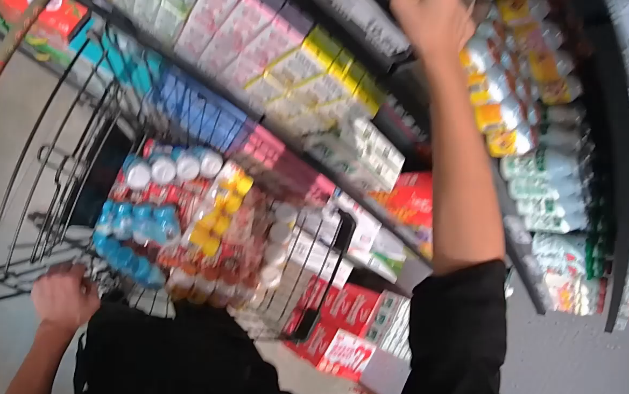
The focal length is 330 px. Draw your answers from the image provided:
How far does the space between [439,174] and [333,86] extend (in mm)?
229

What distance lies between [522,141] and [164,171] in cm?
65.8

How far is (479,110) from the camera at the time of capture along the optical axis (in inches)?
16.34

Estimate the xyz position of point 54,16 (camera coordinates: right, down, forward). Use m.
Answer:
(-0.595, -0.450, 0.519)

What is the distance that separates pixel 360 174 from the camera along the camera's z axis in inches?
26.62

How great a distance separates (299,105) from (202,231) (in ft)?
1.101

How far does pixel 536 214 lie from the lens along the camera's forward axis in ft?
1.652

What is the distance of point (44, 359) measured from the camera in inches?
10.86

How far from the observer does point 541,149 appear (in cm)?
41.8

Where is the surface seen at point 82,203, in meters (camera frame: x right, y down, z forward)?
(-0.427, 0.010, 0.507)

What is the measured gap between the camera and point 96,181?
535 millimetres

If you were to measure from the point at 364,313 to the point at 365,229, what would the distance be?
1.138 feet

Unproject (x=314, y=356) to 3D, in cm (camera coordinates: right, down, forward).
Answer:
(1.5, 61.3, 117.7)

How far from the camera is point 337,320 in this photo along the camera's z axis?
1221 mm

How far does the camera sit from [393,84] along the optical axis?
0.364 m

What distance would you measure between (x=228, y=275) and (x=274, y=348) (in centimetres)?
79.2

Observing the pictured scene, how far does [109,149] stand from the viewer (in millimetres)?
537
